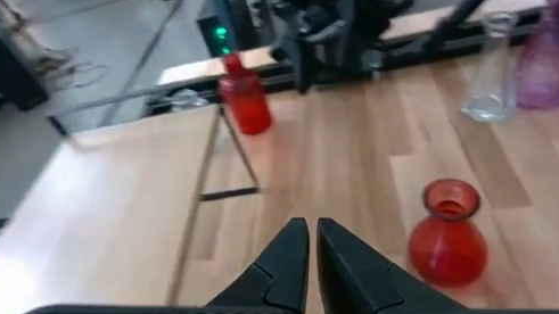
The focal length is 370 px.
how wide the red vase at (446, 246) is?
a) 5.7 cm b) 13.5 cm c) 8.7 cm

a) 5.7 cm

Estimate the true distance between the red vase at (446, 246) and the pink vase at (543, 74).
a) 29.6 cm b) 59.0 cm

a) 29.6 cm

